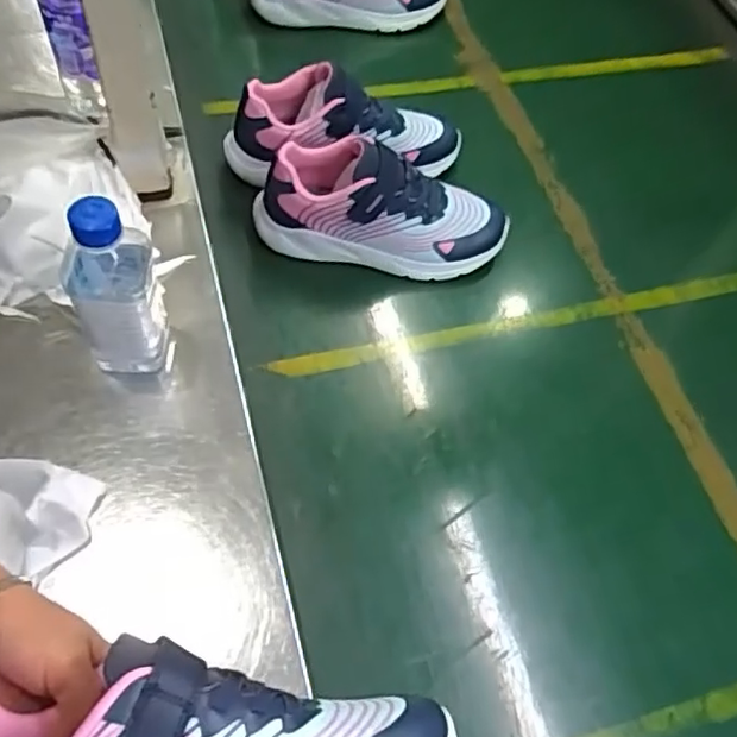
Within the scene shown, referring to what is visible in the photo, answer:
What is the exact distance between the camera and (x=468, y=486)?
23.22 inches

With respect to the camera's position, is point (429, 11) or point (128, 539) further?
point (429, 11)

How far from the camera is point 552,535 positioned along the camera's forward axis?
1.907ft

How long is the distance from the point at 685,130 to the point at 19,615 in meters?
0.921

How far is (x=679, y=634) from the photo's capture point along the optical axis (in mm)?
550

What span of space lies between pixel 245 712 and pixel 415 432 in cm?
32.4

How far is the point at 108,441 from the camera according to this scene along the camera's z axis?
1.808 ft

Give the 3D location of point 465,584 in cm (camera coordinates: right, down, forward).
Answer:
(7.5, 16.7, 55.4)

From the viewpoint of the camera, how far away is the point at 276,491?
58.0 centimetres

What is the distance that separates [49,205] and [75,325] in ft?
0.337

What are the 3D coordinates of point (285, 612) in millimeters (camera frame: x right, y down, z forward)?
(-57, 170, 497)

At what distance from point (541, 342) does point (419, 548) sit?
0.758ft

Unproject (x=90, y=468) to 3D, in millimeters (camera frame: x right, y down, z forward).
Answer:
(-208, 75, 536)

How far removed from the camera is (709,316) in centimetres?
90.5

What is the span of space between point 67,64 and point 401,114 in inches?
12.58

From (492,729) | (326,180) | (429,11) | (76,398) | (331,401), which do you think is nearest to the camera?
(492,729)

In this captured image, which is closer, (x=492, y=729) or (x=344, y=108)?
(x=492, y=729)

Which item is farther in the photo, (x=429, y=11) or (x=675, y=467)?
(x=429, y=11)

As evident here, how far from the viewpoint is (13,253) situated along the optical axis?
0.594 metres

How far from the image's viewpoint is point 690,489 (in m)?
0.619

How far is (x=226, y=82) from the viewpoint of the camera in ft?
2.849

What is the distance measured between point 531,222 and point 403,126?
17.0 cm

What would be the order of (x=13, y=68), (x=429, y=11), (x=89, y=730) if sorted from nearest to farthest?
1. (x=89, y=730)
2. (x=13, y=68)
3. (x=429, y=11)
